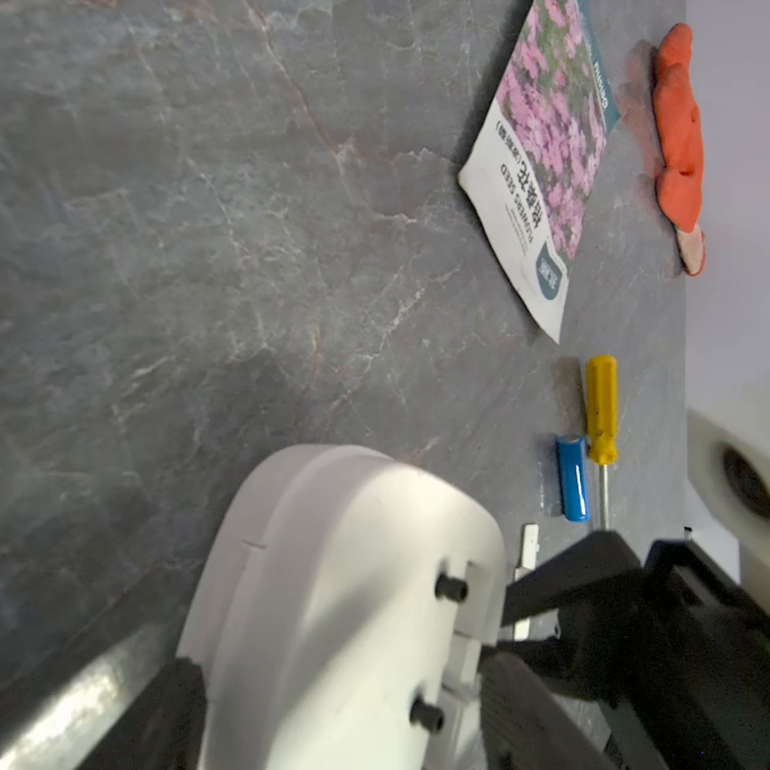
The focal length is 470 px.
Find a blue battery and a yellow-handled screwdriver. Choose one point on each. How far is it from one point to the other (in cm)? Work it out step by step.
Blue battery: at (570, 476), depth ≈ 27.4 cm
Yellow-handled screwdriver: at (600, 407), depth ≈ 29.6 cm
Offset in the image plane ≈ 4.8 cm
Depth offset = 29.6 − 27.4 = 2.2 cm
Total distance = √(offset in the image plane² + depth offset²) = √(4.8² + 2.2²) = 5.3 cm
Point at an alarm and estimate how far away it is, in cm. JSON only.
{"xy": [335, 567], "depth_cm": 9.7}
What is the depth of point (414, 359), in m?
0.18
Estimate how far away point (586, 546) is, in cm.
16.1
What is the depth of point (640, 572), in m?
0.15
